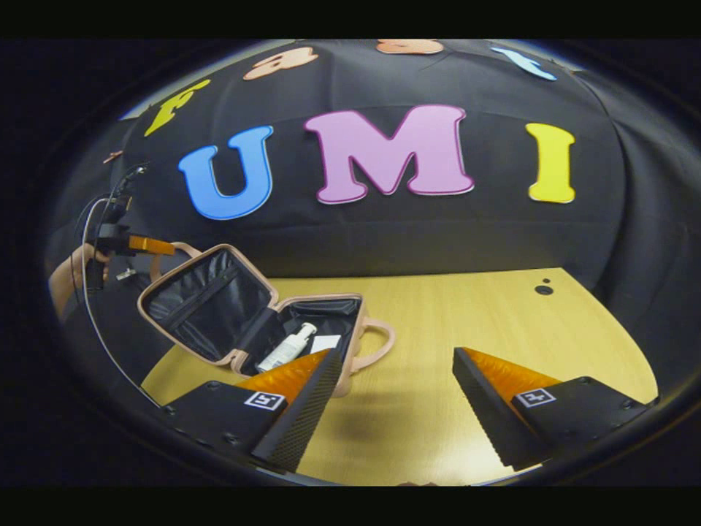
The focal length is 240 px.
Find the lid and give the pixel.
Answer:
(203, 303)

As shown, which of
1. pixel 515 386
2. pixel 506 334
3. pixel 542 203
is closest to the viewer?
pixel 515 386

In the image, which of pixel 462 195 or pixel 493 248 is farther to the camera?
pixel 493 248

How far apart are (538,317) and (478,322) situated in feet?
0.51

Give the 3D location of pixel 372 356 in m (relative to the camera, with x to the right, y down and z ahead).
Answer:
(0.034, 0.190, 0.387)

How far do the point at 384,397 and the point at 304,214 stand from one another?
495mm

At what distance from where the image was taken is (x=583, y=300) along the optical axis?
0.37 m

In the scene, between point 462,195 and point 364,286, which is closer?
point 462,195

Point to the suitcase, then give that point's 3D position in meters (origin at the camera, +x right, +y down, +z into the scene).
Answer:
[323,326], at (-0.062, 0.157, 0.494)

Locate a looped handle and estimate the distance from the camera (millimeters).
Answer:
(379,343), 436 millimeters

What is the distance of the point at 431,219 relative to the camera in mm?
533

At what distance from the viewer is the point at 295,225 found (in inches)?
23.56

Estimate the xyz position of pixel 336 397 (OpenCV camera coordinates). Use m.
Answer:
(-0.032, 0.250, 0.324)

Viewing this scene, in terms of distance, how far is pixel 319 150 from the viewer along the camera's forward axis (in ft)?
1.60

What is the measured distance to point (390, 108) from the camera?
0.41 metres

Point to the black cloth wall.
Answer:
(637, 219)

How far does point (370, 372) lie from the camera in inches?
14.45

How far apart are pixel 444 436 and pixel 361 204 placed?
55.0cm

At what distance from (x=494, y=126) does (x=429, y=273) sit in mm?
491

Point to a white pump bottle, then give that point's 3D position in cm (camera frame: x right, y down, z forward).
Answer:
(287, 348), at (-13.0, 18.7, 41.9)

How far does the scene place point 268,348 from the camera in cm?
44.0

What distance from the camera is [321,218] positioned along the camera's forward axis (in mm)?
577
